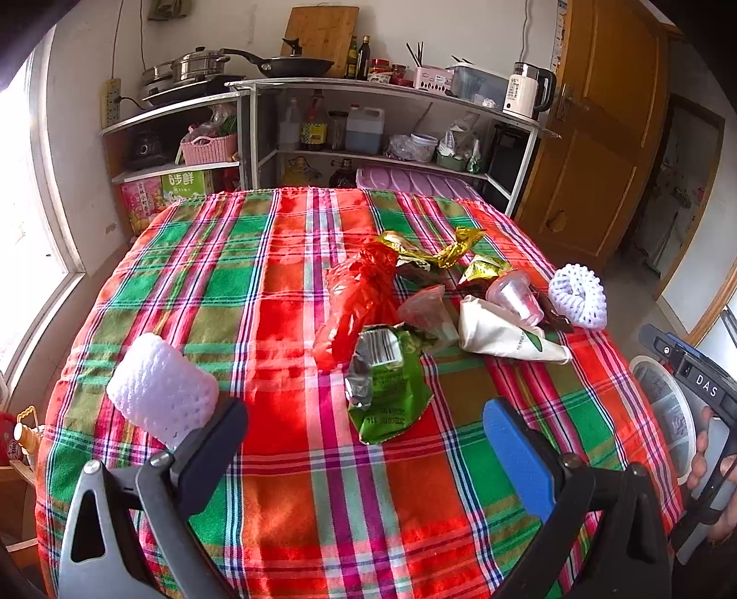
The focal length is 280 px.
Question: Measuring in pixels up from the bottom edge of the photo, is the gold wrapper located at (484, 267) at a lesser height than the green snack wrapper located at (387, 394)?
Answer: No.

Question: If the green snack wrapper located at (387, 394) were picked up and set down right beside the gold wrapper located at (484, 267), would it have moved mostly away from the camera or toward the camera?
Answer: Away from the camera.

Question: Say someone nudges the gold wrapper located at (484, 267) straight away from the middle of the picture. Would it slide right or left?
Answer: Right.

